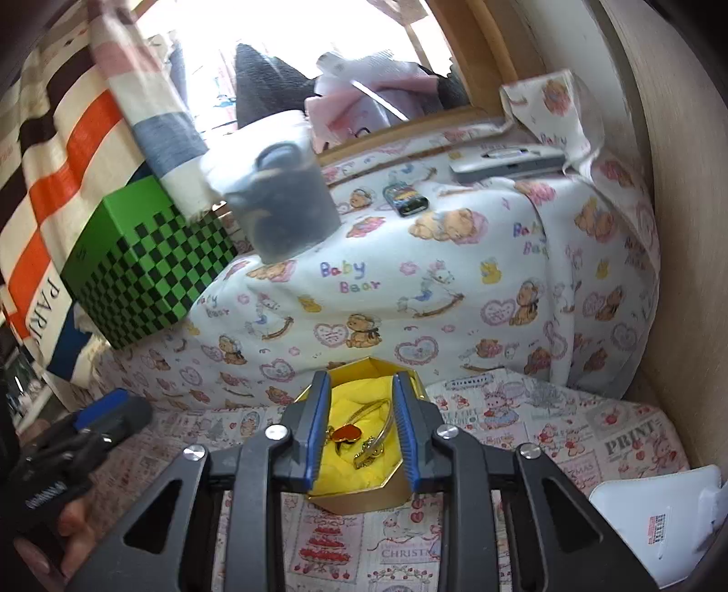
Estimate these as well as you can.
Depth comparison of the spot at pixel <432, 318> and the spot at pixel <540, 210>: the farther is the spot at pixel <432, 318>.
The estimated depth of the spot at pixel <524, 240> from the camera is 0.159 meters.
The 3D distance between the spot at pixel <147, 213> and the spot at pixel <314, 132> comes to 0.219 meters.
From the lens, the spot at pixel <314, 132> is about 0.294 meters away.
